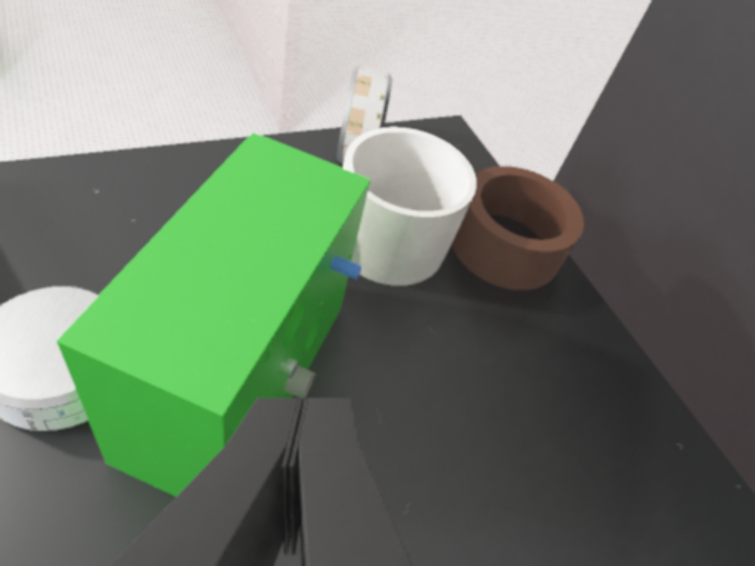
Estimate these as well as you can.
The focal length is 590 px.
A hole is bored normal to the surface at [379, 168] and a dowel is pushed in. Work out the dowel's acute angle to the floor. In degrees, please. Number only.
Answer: 2
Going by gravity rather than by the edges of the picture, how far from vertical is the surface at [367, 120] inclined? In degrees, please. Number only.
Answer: 34
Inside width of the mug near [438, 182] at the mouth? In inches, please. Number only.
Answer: 3
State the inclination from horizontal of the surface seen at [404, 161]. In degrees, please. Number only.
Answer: 89
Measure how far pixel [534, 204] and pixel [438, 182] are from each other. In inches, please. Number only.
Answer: 4
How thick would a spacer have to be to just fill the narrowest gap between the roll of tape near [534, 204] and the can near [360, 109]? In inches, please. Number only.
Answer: 3
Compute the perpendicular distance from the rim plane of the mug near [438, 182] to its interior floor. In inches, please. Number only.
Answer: 3
